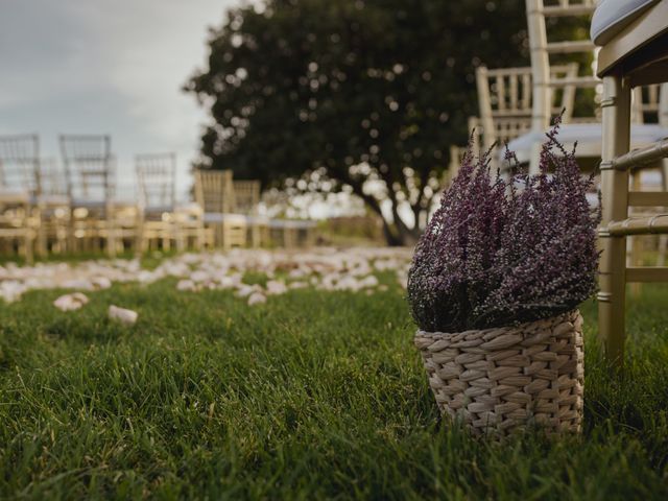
[INFO] longest extent of the wooden chair leg at pixel column 613, row 213: 15 inches
[INFO] nearer of the woven wicker basket planter and the wooden chair leg at pixel column 613, row 213: the woven wicker basket planter
[INFO] the chair backrest at pixel column 514, row 100 overall length: 16 inches
